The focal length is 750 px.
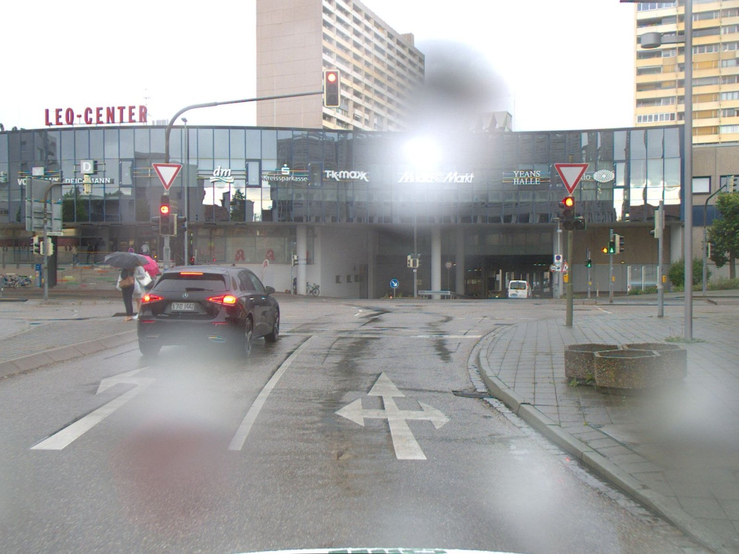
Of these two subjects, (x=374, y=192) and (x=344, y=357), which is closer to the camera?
(x=344, y=357)

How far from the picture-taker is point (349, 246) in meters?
69.0

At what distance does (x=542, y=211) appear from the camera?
1909cm

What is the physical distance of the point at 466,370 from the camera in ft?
37.0

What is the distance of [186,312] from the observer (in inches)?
457

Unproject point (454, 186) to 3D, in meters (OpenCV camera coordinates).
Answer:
(6.81, -6.88, 59.79)

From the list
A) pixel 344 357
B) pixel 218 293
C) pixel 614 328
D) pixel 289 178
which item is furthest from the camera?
pixel 289 178

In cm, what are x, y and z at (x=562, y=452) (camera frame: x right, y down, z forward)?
(167, 145, 654)

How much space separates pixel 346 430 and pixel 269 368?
3949 millimetres

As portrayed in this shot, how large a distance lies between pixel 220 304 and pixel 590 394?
5688 millimetres

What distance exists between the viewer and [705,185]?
63.2 m

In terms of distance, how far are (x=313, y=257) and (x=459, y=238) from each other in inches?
589

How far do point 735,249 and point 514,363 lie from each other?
170 feet

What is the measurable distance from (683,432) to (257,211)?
2033 inches

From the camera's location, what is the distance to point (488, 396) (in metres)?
9.62

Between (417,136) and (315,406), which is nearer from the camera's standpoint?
(315,406)

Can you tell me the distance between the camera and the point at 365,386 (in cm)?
964

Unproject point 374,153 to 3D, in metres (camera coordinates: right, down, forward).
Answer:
(0.42, -9.33, 58.91)

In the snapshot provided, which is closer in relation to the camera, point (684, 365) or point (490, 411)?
point (490, 411)

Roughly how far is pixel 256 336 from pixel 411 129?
56.3 meters

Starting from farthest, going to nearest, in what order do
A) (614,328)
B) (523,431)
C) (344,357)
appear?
(614,328)
(344,357)
(523,431)

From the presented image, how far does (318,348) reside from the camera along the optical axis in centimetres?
1369

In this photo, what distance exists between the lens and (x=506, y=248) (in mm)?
69272
